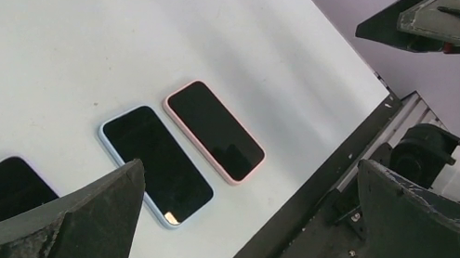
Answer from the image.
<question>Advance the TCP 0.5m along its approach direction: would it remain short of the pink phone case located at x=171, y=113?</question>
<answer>no</answer>
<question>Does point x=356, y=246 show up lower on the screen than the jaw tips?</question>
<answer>yes</answer>
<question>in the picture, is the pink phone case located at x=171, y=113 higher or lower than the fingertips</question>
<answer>higher</answer>
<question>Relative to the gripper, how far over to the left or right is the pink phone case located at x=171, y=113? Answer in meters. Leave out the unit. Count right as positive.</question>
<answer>-0.107</answer>
